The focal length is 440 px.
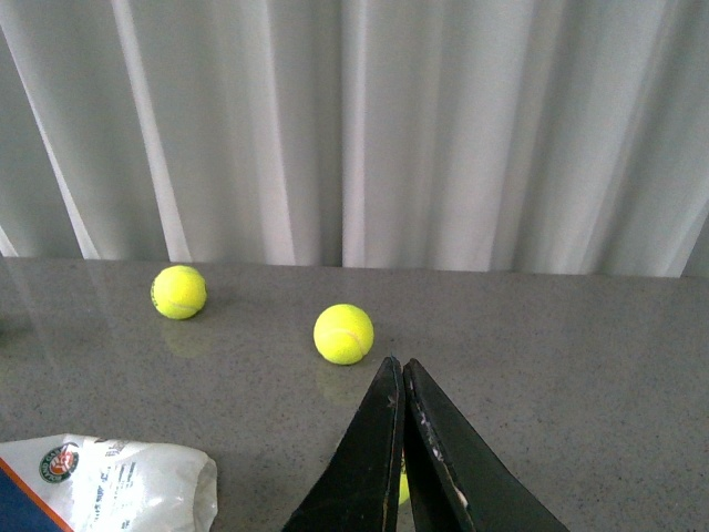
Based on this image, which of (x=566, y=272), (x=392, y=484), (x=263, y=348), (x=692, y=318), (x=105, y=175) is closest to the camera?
(x=392, y=484)

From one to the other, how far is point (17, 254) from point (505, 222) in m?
0.803

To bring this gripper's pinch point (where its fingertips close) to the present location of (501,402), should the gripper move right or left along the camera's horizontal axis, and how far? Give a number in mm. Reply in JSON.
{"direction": "right", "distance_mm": 146}

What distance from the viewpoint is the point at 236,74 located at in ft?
1.925

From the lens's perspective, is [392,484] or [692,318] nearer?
[392,484]

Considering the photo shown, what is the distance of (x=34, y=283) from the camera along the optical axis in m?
0.655

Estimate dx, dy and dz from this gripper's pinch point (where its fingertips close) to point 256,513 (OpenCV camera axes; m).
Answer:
(-0.088, 0.173, 0.254)

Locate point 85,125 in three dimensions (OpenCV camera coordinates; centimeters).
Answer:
(-37.8, -20.4, 61.3)

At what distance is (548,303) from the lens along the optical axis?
0.631 meters

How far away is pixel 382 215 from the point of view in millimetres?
665

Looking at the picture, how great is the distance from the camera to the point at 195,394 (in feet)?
1.536

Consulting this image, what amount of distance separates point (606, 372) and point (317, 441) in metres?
0.341

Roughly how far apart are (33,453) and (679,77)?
2.628 ft

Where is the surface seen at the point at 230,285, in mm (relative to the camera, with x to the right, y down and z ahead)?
(-186, 21, 660)

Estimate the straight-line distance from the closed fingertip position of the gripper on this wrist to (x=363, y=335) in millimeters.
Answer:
389

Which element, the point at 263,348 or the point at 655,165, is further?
the point at 655,165

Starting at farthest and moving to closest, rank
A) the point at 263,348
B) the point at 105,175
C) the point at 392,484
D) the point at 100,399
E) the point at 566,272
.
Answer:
the point at 566,272
the point at 105,175
the point at 263,348
the point at 100,399
the point at 392,484

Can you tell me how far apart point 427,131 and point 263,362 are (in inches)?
15.10

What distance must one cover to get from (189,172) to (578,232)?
0.586m

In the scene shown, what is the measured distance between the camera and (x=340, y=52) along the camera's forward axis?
0.565 meters

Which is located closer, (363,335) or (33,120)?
(363,335)

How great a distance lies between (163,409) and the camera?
449 millimetres

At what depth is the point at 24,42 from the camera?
53.7 centimetres

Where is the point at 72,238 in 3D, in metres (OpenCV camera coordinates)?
(-0.466, -0.054, 0.722)

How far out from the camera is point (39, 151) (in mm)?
642

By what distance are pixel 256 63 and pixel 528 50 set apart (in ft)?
1.128

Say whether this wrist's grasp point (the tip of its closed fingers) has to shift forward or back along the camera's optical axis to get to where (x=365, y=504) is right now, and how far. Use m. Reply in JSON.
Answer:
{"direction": "back", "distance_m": 0.040}
